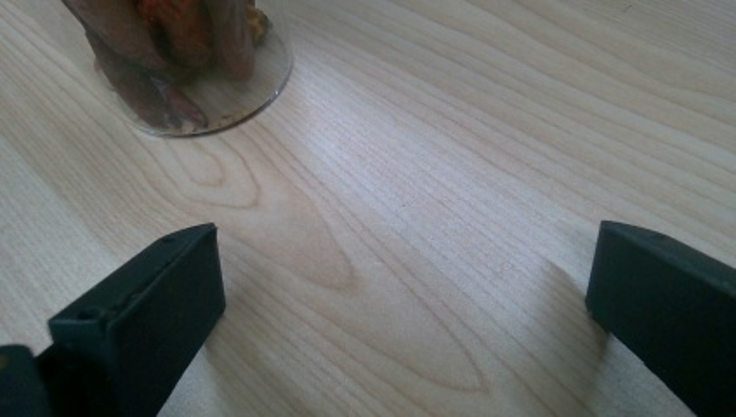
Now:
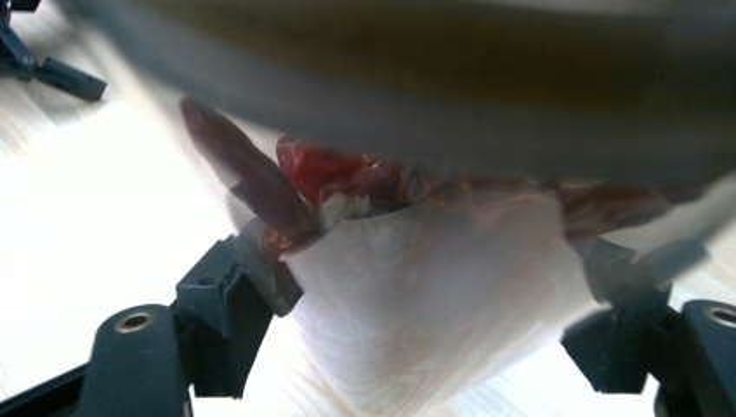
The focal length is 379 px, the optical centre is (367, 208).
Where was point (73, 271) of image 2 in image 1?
out of view
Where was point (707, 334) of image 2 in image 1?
on the gripper
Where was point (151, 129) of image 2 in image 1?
out of view
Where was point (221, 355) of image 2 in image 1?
on the gripper
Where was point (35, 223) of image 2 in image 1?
out of view
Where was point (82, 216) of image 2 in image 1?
out of view
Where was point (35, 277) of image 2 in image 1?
out of view
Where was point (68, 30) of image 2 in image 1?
out of view
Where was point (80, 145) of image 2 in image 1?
out of view
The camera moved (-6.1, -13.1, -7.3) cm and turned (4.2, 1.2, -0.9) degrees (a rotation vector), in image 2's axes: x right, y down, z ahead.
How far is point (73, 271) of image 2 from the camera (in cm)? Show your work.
In image 1: out of view, so can't triangulate
Depth ~ 23.5 cm
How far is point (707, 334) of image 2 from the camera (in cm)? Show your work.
In image 1: it moves with the camera, so can't triangulate
Depth ~ 6.0 cm
